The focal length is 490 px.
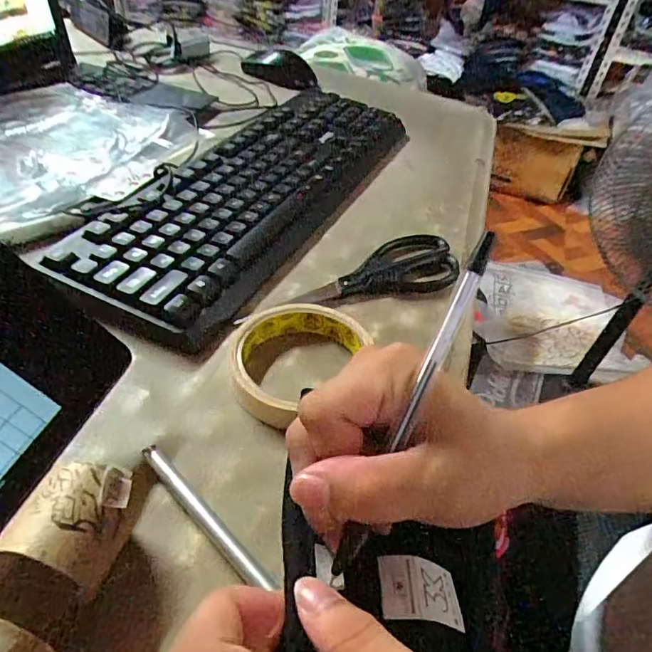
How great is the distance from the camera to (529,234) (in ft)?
7.176

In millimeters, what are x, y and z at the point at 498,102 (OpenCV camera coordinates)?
(754, -978, 2137)

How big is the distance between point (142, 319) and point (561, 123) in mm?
2594

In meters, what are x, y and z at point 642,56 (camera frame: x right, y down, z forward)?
(1.466, -1.248, 2.267)

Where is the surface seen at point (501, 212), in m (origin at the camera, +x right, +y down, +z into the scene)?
(0.812, -0.525, 2.263)

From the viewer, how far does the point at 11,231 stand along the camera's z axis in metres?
0.366

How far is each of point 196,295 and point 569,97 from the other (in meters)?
2.752

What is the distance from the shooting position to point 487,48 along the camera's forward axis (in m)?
2.497

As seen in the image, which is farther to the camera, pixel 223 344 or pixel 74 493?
pixel 223 344

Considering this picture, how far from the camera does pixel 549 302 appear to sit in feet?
5.833

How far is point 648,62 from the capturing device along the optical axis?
7.266 ft

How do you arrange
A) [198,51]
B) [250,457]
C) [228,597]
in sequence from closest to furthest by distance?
[228,597], [250,457], [198,51]

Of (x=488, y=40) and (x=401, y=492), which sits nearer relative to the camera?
(x=401, y=492)

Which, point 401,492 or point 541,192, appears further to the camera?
point 541,192

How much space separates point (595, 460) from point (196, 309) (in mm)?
243

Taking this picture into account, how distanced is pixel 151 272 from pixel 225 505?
0.562 feet

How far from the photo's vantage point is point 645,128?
2.118 meters

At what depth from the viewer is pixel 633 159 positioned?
7.091ft

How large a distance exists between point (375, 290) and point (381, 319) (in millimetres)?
31

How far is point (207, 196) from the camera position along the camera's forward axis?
414 mm

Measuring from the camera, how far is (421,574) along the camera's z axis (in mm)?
194

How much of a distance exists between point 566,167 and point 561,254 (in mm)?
580

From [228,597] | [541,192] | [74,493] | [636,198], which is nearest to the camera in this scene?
[228,597]
